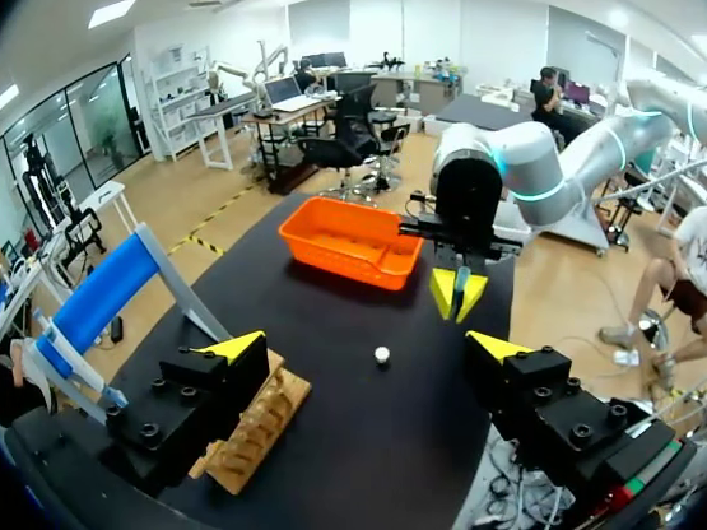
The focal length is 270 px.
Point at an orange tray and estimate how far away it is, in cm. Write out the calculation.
Position in the image: (348, 240)
Edges: (285, 220), (416, 258)
Span in pixels = √((416 - 285)² + (258 - 220)²) = 136 px
Actual span ≈ 31.2 cm
Depth = focal length × actual span / span in pixels = 270 × 31.2 / 136 = 61.9 cm
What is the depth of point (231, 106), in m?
2.595
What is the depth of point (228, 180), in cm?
268.6
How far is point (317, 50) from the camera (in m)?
4.741
